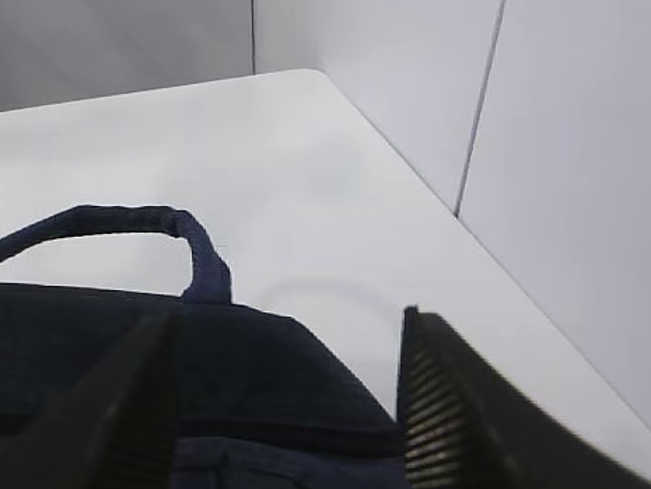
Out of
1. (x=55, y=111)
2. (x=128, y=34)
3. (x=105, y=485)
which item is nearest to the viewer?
(x=105, y=485)

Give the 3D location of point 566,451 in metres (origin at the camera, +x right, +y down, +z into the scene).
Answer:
(0.026, 0.023, 0.079)

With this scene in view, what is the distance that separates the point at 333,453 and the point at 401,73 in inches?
18.57

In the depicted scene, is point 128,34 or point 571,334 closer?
point 571,334

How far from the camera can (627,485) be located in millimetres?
72

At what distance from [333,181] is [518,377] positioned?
262 mm

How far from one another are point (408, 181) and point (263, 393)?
0.435m

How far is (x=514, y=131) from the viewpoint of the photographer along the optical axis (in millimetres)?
513

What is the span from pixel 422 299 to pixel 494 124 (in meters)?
0.147

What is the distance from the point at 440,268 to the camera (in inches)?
22.54

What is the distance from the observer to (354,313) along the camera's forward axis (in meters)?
0.529

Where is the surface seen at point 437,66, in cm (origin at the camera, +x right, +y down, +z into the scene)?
(9.6, -15.3, 59.0)

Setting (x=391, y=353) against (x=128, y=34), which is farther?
(x=128, y=34)

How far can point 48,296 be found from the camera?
26.0 centimetres

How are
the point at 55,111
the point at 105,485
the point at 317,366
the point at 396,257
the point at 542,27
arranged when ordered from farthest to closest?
the point at 55,111, the point at 396,257, the point at 542,27, the point at 317,366, the point at 105,485

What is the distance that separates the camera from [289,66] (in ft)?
3.127

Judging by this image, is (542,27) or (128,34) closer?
(542,27)

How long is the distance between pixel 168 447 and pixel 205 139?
62.9 cm

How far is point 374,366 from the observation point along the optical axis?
490mm

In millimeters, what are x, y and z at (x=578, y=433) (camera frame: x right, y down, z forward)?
(161, 120, 456)

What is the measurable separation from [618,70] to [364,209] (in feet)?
0.888

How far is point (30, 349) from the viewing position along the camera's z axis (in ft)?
0.835

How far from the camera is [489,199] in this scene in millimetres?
567
